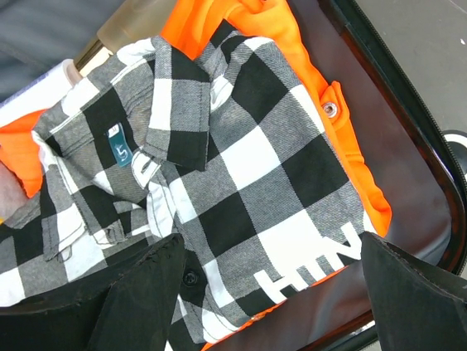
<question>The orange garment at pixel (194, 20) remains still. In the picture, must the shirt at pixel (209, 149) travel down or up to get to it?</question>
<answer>up</answer>
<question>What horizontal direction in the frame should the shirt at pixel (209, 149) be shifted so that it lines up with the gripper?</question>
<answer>right</answer>
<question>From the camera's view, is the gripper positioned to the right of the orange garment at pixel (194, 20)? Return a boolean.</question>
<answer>True</answer>
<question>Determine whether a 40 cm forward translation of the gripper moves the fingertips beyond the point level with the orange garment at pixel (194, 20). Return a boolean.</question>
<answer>True</answer>
